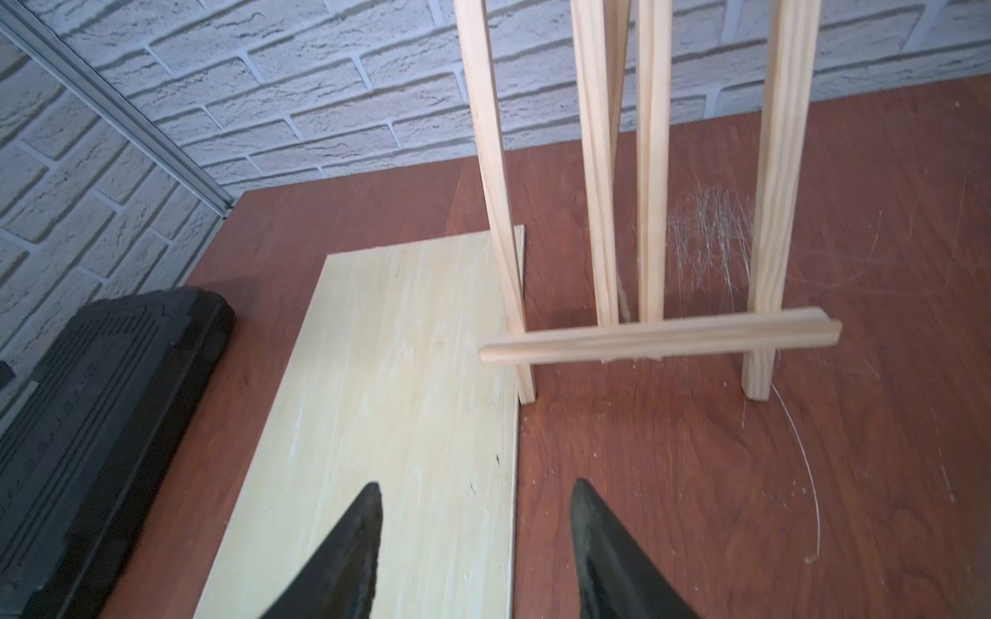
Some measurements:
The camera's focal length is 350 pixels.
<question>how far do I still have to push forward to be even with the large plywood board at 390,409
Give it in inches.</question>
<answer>8.7 in.</answer>
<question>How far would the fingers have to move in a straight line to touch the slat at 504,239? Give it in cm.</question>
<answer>18.0 cm.</answer>
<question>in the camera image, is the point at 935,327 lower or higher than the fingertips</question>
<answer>Higher.</answer>
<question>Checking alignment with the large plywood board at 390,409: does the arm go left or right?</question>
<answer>Left.</answer>
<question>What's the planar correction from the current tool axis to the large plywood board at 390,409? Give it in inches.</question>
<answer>Left: 3.8 in, down: 6.6 in.</answer>
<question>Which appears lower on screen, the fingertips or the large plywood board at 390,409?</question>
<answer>The fingertips.</answer>
